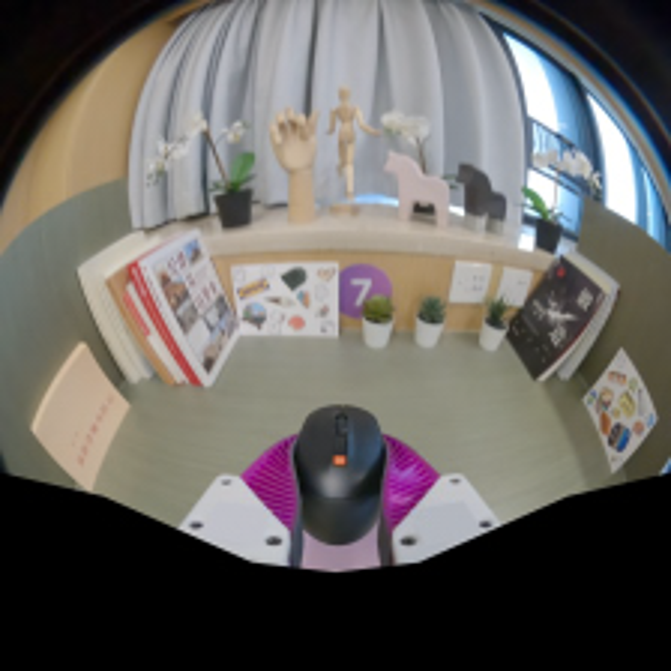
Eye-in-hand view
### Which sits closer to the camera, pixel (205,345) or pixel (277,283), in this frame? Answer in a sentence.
Pixel (205,345) is closest.

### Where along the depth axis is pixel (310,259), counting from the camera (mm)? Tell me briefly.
Looks like 471 mm.

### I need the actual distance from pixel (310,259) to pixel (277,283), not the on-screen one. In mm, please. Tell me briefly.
Somewhere around 79 mm.

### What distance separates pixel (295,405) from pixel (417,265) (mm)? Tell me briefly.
About 334 mm apart.

